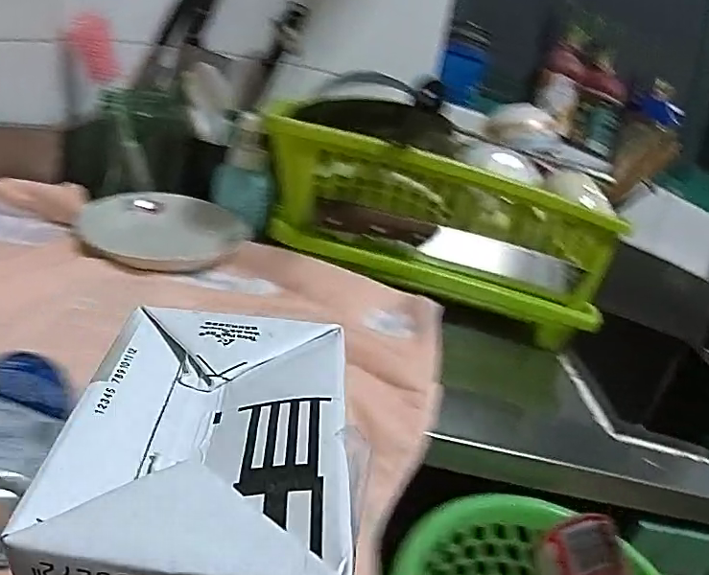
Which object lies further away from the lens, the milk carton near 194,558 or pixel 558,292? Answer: pixel 558,292
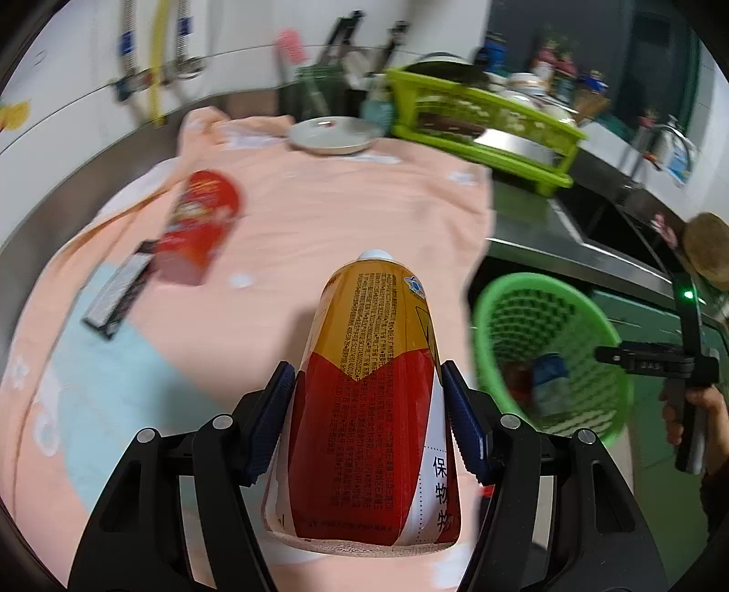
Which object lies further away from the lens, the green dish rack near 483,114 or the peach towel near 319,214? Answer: the green dish rack
